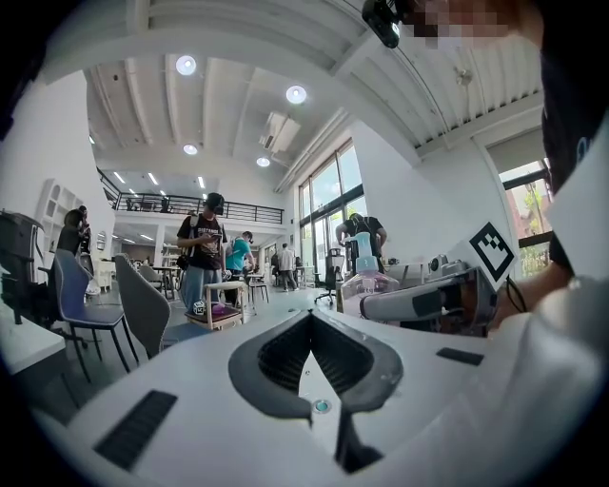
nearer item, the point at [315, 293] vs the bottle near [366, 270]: the bottle near [366, 270]
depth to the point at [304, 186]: 5.95 m
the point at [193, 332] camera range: 0.58 m
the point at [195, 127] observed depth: 3.78 m
